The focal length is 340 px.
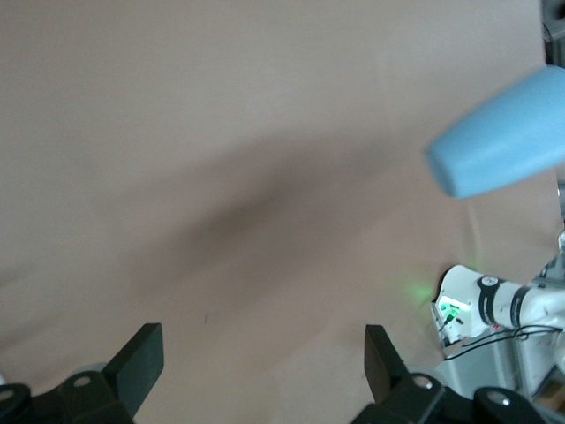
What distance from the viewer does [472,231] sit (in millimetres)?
1029

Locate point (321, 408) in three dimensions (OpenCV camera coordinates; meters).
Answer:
(0.085, 0.447, 0.789)

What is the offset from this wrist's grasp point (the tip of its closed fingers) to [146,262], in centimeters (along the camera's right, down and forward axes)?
(-22.5, 1.7, 41.2)

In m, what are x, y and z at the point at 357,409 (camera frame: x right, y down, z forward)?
(0.181, 0.483, 0.847)

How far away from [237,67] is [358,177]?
0.36 m

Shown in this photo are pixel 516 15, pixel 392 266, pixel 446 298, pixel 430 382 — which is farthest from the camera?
pixel 516 15

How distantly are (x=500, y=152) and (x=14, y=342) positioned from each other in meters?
0.69

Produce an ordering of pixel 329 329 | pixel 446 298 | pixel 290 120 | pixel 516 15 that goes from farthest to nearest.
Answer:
pixel 516 15
pixel 446 298
pixel 329 329
pixel 290 120

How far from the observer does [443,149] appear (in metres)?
0.41

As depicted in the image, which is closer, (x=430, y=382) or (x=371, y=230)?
(x=430, y=382)

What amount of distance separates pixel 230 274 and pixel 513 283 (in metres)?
0.71

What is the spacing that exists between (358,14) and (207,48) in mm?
375

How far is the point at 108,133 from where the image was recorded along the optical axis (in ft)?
1.75

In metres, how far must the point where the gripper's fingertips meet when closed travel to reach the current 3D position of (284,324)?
0.58

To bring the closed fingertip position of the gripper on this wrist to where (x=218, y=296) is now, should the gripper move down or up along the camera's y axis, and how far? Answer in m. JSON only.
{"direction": "down", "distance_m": 0.089}

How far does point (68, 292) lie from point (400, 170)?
2.443 ft

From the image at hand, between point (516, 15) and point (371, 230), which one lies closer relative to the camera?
point (371, 230)

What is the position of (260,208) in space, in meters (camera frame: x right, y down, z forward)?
(-0.048, -0.014, 0.675)

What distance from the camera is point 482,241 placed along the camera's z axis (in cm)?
105.9

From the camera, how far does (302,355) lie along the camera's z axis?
75.0 cm

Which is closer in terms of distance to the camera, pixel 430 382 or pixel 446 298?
pixel 430 382

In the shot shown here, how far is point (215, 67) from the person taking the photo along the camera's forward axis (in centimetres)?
61.1

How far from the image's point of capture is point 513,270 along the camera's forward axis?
1.17 metres

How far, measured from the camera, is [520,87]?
0.39 meters

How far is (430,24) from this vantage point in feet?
2.87

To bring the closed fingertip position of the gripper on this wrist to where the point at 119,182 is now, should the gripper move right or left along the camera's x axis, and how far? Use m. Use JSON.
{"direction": "left", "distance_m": 0.256}

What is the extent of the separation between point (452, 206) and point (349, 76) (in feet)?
1.60
